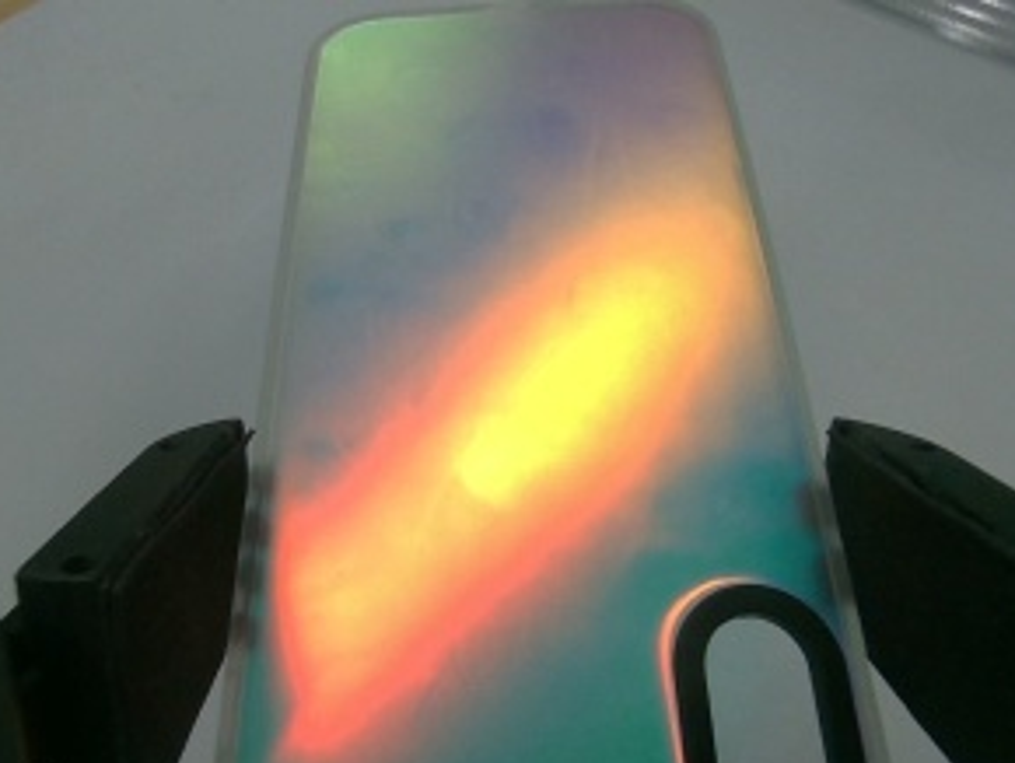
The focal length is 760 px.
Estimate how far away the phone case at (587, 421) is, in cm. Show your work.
Actual size ≈ 6.2 cm
Edge pixels: (267, 421), (806, 421)
Apparent size = 806 - 267 = 539 px
Distance = focal length · actual size / apparent size = 760 · 6.2 / 539 = 8.7 cm
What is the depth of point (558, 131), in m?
0.11
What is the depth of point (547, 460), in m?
0.09
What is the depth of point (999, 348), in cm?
19.8
